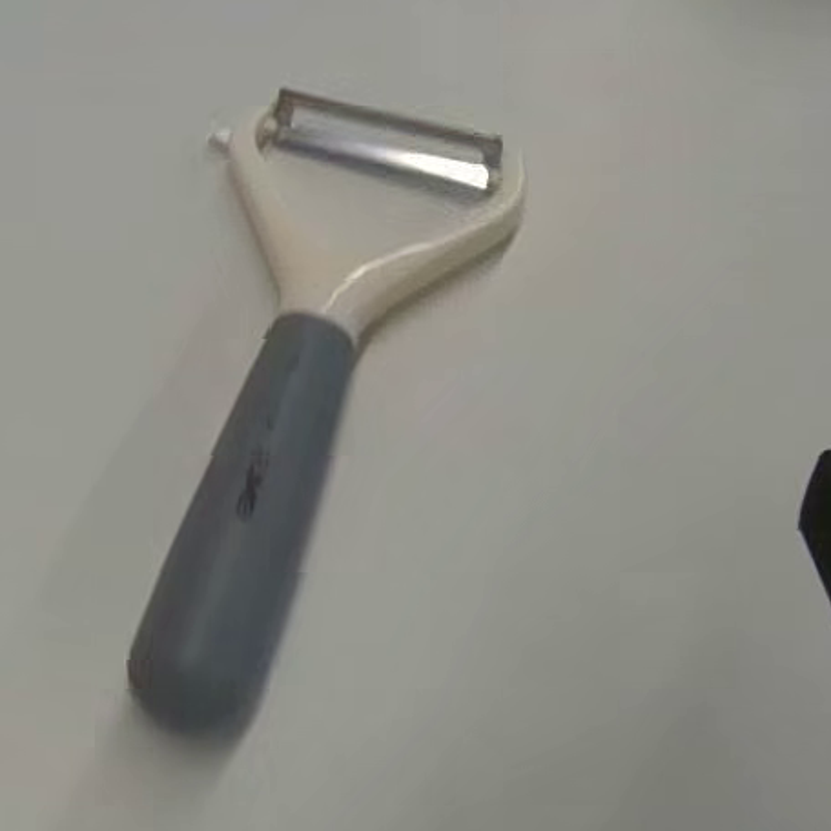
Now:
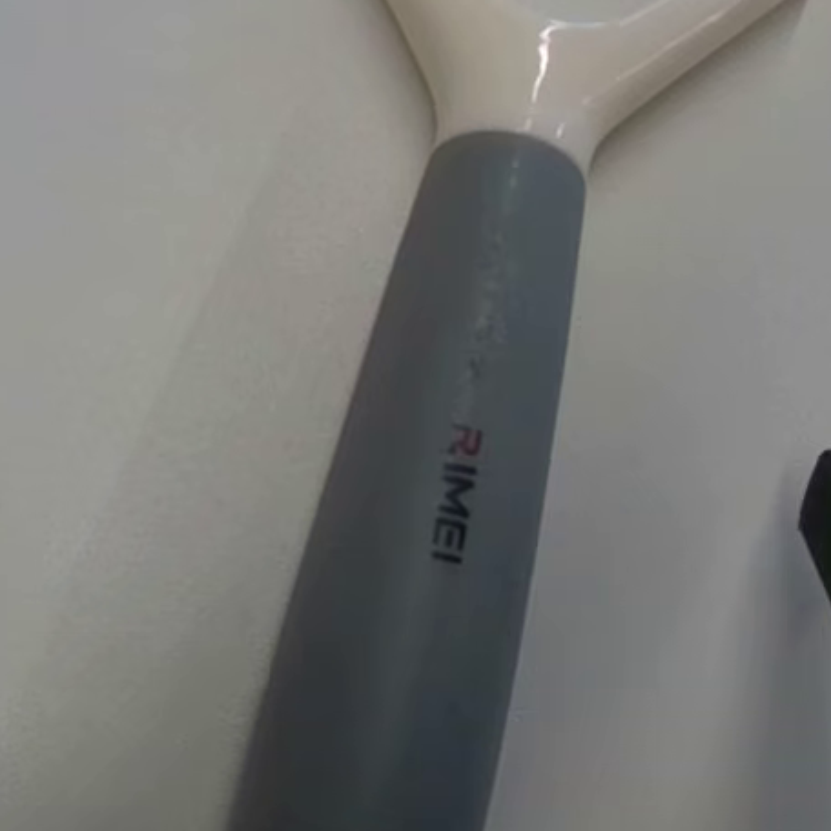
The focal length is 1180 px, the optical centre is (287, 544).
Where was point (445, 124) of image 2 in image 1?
[280, 309]
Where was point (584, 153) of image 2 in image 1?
[355, 330]
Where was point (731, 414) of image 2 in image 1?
[442, 467]
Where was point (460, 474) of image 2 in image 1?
[255, 476]
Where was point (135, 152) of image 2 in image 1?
[119, 324]
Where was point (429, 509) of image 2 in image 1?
[241, 495]
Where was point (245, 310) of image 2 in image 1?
[171, 406]
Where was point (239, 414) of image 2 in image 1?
[163, 460]
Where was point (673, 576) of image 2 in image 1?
[401, 553]
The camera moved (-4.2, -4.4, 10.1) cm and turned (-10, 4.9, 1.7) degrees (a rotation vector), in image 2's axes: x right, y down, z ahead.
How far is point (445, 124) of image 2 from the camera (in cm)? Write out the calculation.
Match in image 1: (280, 309)
Lens distortion: small
Without the rotation = (280, 309) rotated by (10, -4.9, -1.7) degrees = (165, 85)
Disparity in x = 165 − 445 = -280 px
Pixels from centre = 165 − 287 = -122 px
Depth = (focal length × move right − pixels from centre × move ahead) / disparity = (1180 × (-4.2) − (-122) × 10.1) / (-280) = (-4956 − (-1232.2)) / (-280) = -3723.8 / (-280) = 13.3 cm
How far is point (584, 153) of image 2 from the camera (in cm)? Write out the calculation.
Match in image 1: (355, 330)
Lens distortion: small
Without the rotation = (355, 330) rotated by (10, -4.9, -1.7) degrees = (245, 108)
Disparity in x = 245 − 584 = -339 px
Pixels from centre = 245 − 287 = -42 px
Depth = (focal length × move right − pixels from centre × move ahead) / disparity = (1180 × (-4.2) − (-42) × 10.1) / (-339) = (-4956 − (-424.2)) / (-339) = -4531.8 / (-339) = 13.4 cm
